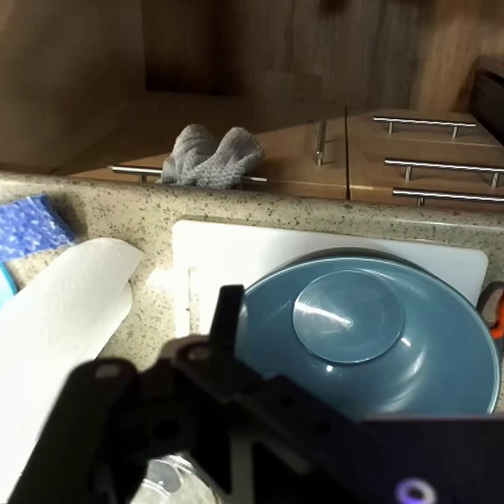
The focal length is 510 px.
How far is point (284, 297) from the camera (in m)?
0.60
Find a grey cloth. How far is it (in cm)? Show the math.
Position in the image: (202, 163)
Edges: (171, 154), (261, 160)
Apparent span = √((261 - 171)² + (160 - 154)²) = 90 px
True span ≈ 11.7 cm
Depth = focal length × true span / apparent span = 510 × 11.7 / 90 = 66.3 cm
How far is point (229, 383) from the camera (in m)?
0.10
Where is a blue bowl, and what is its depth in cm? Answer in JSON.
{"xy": [361, 327], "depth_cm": 63.3}
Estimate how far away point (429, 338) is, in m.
0.60
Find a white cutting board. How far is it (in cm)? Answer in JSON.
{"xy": [227, 254], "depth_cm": 61.0}
